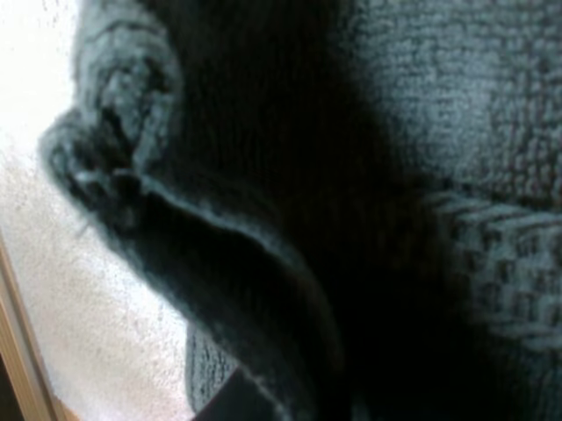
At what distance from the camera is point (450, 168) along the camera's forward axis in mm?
111

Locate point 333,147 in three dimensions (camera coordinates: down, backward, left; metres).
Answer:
(-0.017, -0.127, -0.011)

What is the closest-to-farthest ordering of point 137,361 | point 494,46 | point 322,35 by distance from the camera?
point 494,46, point 322,35, point 137,361

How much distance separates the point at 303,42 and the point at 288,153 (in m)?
0.026

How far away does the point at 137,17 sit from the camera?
0.109 meters

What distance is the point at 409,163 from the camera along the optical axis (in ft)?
0.382

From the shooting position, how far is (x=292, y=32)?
122 mm

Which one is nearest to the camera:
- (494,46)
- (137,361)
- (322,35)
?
(494,46)

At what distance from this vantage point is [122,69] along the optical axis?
0.357ft

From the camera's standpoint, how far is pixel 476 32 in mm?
101

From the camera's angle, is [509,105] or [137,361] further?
[137,361]

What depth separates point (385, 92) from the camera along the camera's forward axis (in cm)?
11.5

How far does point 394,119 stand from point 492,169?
0.076ft

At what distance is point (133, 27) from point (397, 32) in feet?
0.176

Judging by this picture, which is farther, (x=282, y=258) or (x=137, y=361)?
(x=137, y=361)

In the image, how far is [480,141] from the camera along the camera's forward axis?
0.105m

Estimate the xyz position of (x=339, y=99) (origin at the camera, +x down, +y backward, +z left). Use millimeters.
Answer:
(-27, -123, -12)

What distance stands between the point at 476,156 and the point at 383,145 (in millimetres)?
21

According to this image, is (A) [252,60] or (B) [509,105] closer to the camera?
(B) [509,105]

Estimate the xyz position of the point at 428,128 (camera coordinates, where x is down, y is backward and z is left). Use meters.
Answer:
(-0.019, -0.111, -0.029)

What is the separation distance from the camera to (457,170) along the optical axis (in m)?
0.110
